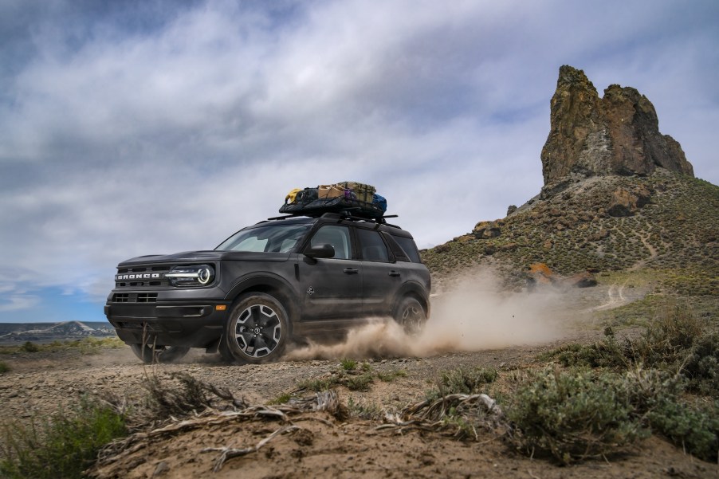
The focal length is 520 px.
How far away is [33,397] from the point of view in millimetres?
4543

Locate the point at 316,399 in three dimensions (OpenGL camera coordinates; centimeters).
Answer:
(-26, -99, -321)

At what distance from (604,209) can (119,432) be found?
211ft

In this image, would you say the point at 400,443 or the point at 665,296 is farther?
the point at 665,296

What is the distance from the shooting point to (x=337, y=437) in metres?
2.74

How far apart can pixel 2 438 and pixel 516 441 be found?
134 inches

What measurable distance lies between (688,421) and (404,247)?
6698mm

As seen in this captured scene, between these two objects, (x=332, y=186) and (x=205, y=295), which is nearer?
(x=205, y=295)

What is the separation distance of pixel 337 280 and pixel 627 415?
495 centimetres

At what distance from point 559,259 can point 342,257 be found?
149 ft

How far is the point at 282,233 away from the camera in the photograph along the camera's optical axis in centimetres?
767

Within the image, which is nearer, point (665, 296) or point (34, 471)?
point (34, 471)

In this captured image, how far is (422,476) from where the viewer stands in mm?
2287

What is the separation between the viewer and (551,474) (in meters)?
2.34

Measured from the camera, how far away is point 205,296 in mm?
6094

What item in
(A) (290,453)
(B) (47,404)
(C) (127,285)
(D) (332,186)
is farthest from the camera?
(D) (332,186)

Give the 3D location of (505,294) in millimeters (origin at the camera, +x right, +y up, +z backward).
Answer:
(11218, -4218, -40062)

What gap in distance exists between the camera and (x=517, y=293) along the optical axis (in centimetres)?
4031

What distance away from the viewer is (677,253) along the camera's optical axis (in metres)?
49.6

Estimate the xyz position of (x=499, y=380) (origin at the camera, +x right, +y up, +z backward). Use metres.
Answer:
(1.29, -1.30, -4.80)

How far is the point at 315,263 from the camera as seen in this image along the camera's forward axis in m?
7.25

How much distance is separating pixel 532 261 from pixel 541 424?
160ft

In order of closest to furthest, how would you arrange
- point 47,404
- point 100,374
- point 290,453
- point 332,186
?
point 290,453 → point 47,404 → point 100,374 → point 332,186
